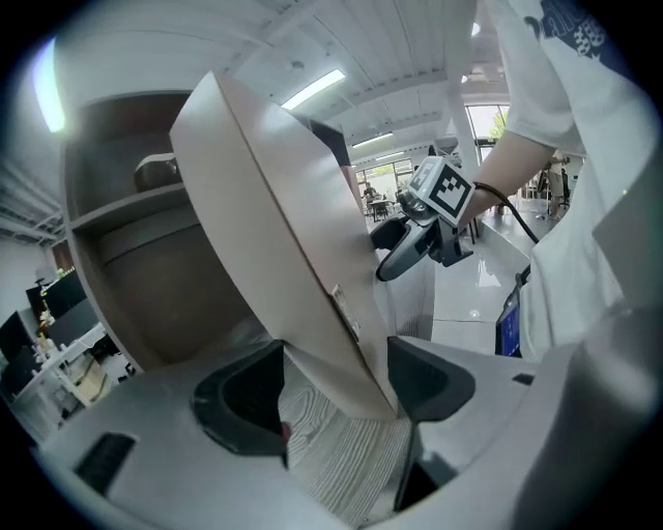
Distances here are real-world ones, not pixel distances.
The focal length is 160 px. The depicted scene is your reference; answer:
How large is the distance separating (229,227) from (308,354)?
81 mm

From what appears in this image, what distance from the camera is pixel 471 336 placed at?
2.634 feet

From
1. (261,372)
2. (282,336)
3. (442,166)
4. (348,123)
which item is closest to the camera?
(261,372)

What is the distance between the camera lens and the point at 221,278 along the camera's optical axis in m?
0.360

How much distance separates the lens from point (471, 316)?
951 millimetres

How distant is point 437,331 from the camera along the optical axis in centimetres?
95.7

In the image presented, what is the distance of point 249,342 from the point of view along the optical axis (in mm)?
305

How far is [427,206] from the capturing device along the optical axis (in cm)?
18.2

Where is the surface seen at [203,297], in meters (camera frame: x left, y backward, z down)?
(0.323, -0.321, 0.086)

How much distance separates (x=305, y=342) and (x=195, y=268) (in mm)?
390

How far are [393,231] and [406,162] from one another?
486.8 centimetres

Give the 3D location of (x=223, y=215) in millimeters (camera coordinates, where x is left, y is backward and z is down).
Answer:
(55, -67, -24)

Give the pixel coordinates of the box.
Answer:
(281, 229)

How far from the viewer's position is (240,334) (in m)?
0.335

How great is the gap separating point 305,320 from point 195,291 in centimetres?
39.6

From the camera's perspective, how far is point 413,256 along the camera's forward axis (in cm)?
19.2

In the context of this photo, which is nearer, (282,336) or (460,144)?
(282,336)

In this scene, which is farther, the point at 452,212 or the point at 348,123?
the point at 348,123
